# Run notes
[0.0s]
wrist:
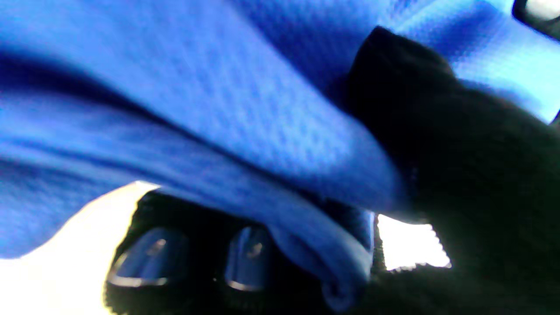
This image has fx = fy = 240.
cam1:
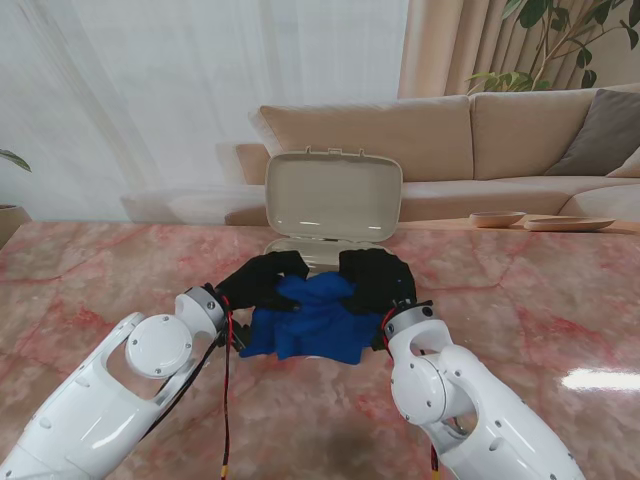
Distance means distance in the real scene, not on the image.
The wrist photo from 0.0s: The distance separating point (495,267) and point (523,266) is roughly 4 millimetres.
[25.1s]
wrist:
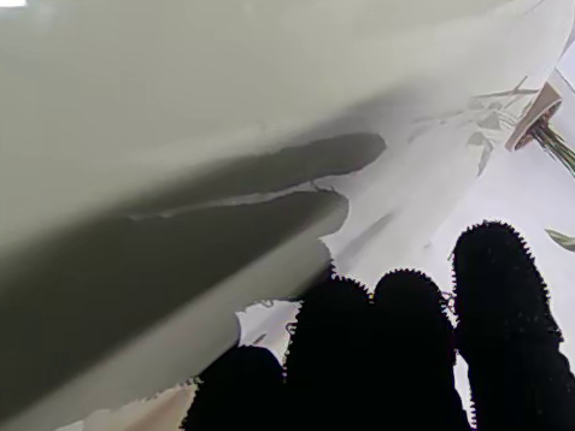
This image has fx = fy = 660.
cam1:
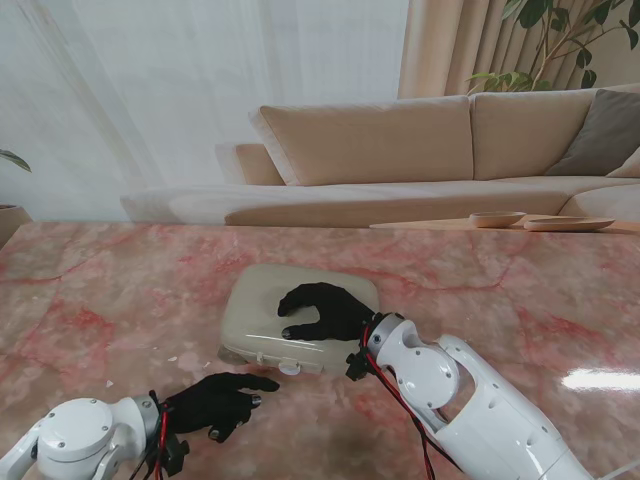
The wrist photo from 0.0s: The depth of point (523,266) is 47 millimetres.
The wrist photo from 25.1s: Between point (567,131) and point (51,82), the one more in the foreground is point (51,82).
